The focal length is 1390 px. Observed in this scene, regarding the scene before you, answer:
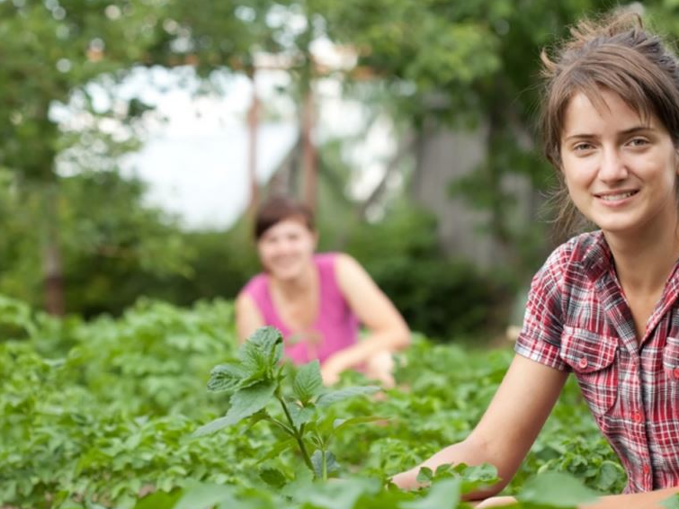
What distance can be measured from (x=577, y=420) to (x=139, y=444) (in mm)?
1139

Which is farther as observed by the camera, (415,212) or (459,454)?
(415,212)

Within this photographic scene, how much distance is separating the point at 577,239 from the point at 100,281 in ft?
33.4

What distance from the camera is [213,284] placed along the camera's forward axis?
507 inches

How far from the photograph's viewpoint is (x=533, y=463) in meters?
2.88

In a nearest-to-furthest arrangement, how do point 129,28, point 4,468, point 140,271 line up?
point 4,468, point 129,28, point 140,271

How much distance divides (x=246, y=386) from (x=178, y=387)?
7.51ft

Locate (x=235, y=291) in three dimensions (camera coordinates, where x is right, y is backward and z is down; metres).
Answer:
(-0.98, -12.98, 0.35)

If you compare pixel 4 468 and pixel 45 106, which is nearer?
pixel 4 468

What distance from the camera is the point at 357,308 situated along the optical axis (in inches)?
226

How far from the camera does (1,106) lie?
25.2 feet

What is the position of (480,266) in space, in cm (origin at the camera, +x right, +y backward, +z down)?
(138, -1362, 12)

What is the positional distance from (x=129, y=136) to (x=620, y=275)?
6053mm

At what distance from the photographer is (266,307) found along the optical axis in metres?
5.81

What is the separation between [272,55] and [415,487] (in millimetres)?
6781

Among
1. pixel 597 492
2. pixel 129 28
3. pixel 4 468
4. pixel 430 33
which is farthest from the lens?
pixel 430 33

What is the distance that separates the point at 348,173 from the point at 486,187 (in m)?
6.29

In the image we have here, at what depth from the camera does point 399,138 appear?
16.2 metres

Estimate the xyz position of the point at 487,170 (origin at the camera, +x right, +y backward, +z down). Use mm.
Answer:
(1257, -11815, -713)

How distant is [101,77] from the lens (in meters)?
7.64

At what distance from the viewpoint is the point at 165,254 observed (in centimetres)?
919

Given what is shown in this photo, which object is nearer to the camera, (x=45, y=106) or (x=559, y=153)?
(x=559, y=153)

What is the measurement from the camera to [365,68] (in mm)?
10740
